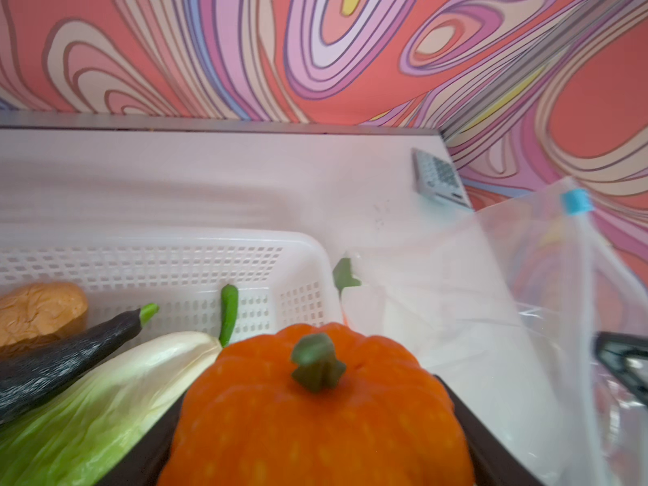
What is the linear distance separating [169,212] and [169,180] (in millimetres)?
47

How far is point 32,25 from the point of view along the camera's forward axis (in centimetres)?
25.7

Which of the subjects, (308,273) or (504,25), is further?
(504,25)

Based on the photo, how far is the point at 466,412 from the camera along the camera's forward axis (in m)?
0.082

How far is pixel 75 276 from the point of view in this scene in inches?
9.30

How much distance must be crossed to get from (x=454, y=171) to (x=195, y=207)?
582mm

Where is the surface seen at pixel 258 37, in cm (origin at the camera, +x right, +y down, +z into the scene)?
(-8.7, -25.4, 35.2)

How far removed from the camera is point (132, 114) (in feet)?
1.246

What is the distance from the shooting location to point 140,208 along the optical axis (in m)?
0.335

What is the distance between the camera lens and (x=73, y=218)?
0.297m

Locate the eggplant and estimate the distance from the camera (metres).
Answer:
[30,379], 0.193 metres

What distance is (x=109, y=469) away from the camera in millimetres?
61

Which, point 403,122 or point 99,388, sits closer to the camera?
point 99,388

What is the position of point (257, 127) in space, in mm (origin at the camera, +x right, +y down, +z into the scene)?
(-118, -191, 473)

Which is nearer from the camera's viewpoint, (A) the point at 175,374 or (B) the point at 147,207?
(A) the point at 175,374

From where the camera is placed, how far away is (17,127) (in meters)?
0.312

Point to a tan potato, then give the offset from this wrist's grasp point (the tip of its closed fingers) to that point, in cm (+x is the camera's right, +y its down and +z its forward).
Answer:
(12, 324), offset (-24.4, 1.1, 11.3)

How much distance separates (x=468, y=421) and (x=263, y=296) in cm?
31.3

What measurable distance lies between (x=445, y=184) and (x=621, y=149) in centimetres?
28.9
